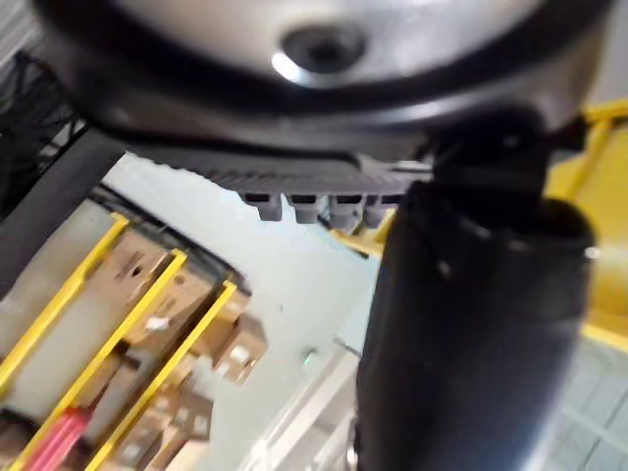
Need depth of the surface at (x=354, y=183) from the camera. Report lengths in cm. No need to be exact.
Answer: 7 cm
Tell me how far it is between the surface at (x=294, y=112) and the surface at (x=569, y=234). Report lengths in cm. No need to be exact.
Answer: 5 cm
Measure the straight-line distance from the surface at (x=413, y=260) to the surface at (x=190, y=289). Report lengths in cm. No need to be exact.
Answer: 136 cm
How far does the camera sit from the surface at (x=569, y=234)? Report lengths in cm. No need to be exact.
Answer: 4 cm
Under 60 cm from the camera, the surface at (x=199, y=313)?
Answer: No
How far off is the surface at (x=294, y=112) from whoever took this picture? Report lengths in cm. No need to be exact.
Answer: 5 cm
